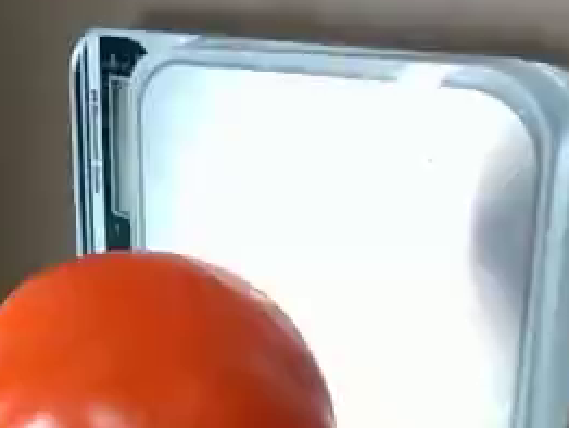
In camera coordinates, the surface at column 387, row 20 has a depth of 0.26 metres.
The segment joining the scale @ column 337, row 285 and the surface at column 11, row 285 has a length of 0.23 metres.
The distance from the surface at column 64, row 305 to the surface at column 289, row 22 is 0.18 metres.
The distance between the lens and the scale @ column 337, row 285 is 0.25 metres.
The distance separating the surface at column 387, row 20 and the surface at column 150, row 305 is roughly 0.16 metres.
